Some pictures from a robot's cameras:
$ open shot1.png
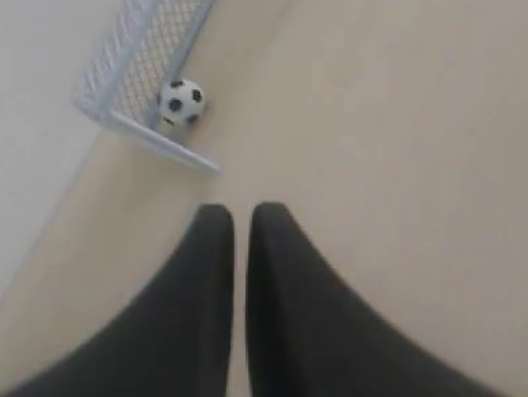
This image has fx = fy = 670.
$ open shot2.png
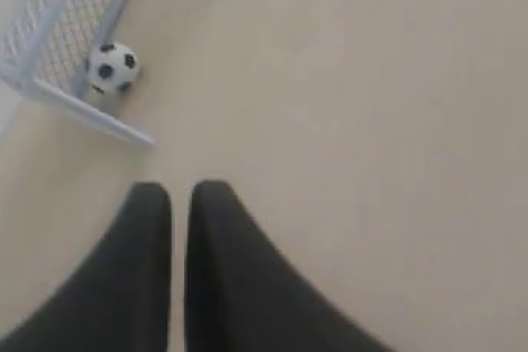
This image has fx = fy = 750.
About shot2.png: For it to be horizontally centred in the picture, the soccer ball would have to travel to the right.
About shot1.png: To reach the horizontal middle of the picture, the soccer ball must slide right.
